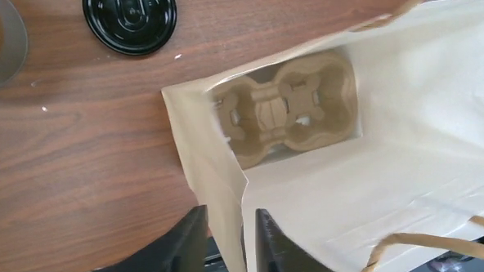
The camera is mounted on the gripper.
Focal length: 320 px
| range to the black lid from gripper tips | 27 centimeters |
